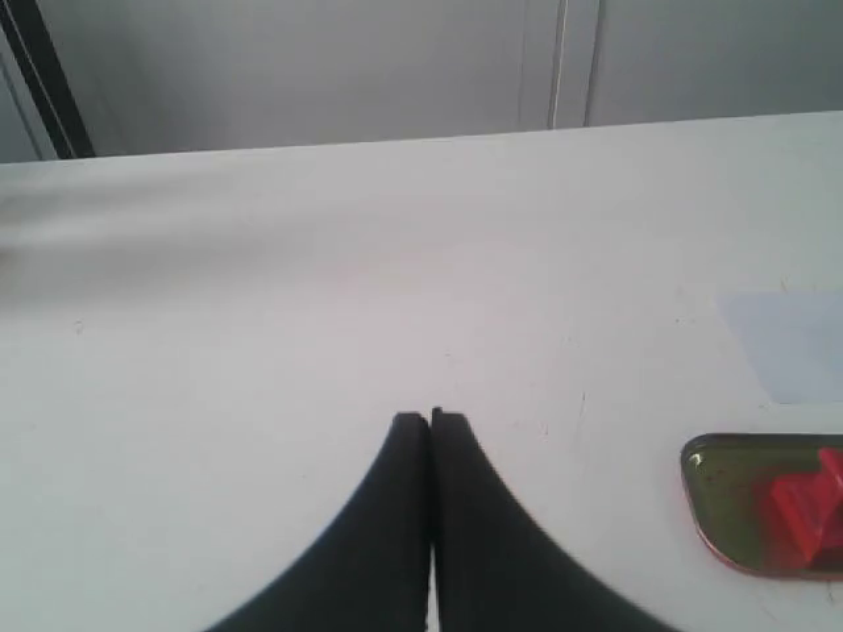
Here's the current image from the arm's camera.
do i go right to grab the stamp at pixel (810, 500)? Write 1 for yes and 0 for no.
1
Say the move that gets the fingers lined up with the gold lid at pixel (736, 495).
17.0 centimetres to the right and 15.8 centimetres down in the gripper's frame.
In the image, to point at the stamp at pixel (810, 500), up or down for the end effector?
That's a move down.
